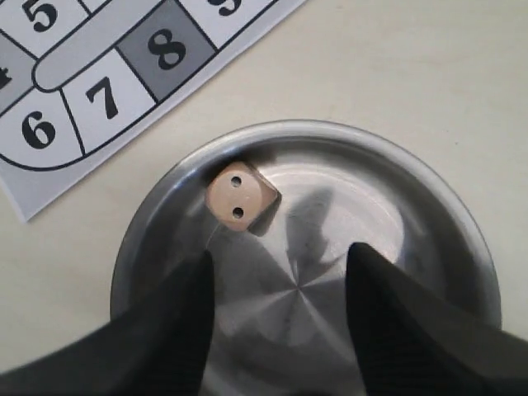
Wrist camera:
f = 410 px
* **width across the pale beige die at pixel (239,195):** 1.2 inches
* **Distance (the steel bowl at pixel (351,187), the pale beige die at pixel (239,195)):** 2.5 inches
